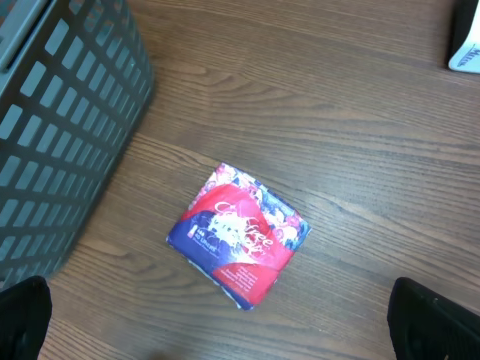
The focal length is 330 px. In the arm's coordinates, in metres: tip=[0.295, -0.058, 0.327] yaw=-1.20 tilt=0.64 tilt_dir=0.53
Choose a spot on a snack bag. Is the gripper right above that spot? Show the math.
Snack bag: at (238, 234)
Where the gripper would land: (240, 252)
Gap right in the image ≈ -0.003 m
Gap up in the image ≈ 0.020 m
Image right, in the arm's axes = (cos(yaw), sin(yaw)) = (cos(-1.20), sin(-1.20)) = (0.362, -0.932)
Image up, in the arm's axes = (-sin(yaw), cos(yaw)) = (0.932, 0.362)
Move = gap right × image right + gap up × image up = -0.003 × (0.362, -0.932) + 0.020 × (0.932, 0.362) = (0.018, 0.010) m
Target = tip + move = (0.295, -0.058) + (0.018, 0.010) = (0.313, -0.048) m
Length of the move = √(0.018² + 0.010²) = 0.021 m
Lined up (within 0.02 m)? 0.021 ≥ 0.02, so no
